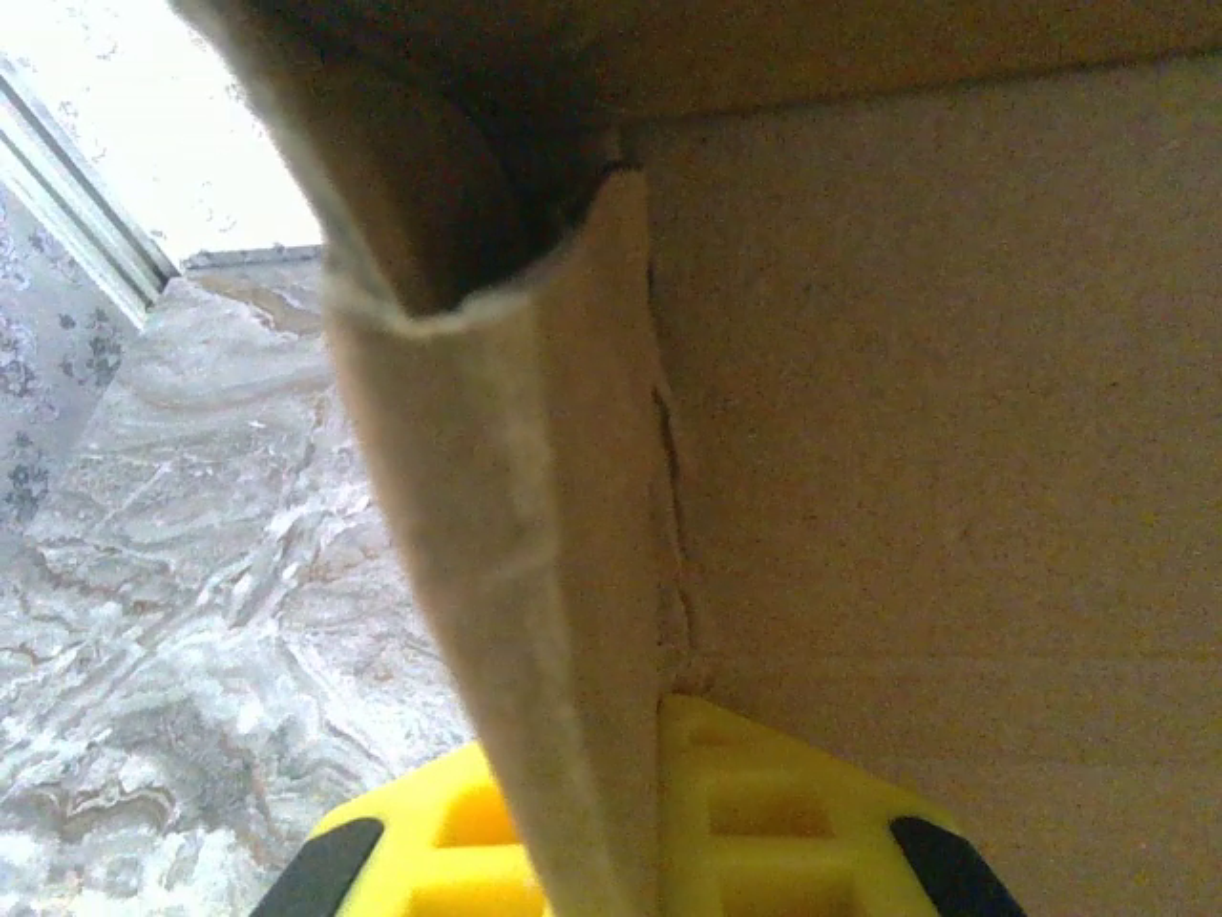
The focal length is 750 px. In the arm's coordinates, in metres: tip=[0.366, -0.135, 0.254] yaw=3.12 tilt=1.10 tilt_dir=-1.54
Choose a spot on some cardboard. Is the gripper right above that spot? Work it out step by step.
Cardboard: pixel (829, 440)
Going straight down, the gripper lands at: (630, 741)
Gap right in the image: about 0.025 m
Gap up in the image: about 0.026 m
Image right, in the arm's axes = (cos(yaw), sin(yaw)) = (cos(3.12), sin(3.12)) = (-1.000, 0.022)
Image up, in the arm's axes = (-sin(yaw), cos(yaw)) = (-0.022, -1.000)
Move = gap right * image right + gap up * image up = 0.025 * (-1.000, 0.022) + 0.026 * (-0.022, -1.000) = (-0.026, -0.025) m
Goal = tip + move = (0.366, -0.135) + (-0.026, -0.025) = (0.340, -0.160) m
Distance to move = sqrt((-0.026)^2 + (-0.025)^2) = 0.036 m
Lined up (within 0.02 m)? 0.036 >= 0.02, so no
